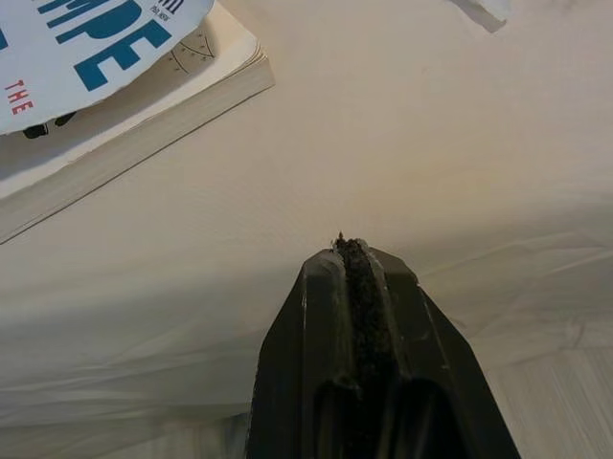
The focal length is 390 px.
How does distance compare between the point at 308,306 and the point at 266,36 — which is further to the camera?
the point at 266,36

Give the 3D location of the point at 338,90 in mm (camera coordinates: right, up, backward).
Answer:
(13, 53, -154)

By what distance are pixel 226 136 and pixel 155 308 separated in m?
0.070

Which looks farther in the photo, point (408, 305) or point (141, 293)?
point (141, 293)

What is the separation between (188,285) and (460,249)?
0.096m

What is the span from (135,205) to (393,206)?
0.301 feet

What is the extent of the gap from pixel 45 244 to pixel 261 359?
0.371 feet

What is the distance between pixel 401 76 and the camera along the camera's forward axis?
0.154 metres

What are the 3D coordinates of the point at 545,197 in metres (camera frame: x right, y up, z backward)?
(0.082, 0.009, -0.132)

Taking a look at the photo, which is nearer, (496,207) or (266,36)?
(496,207)

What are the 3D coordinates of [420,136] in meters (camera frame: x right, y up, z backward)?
(0.042, 0.032, -0.141)

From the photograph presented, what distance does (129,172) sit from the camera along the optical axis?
0.481 feet

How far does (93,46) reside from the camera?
0.484 feet

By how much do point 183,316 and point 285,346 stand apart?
0.299 feet

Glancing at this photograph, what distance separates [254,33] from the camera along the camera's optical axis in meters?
0.169

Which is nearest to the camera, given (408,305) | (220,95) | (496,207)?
(408,305)

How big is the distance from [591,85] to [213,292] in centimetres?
15.8

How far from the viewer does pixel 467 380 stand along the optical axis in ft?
0.202

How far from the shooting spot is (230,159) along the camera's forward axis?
0.145 meters

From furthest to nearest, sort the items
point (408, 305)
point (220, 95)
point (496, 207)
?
point (220, 95)
point (496, 207)
point (408, 305)

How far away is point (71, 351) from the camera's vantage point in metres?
0.153

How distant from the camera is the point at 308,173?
0.456ft

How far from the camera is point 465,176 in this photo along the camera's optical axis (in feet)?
0.439
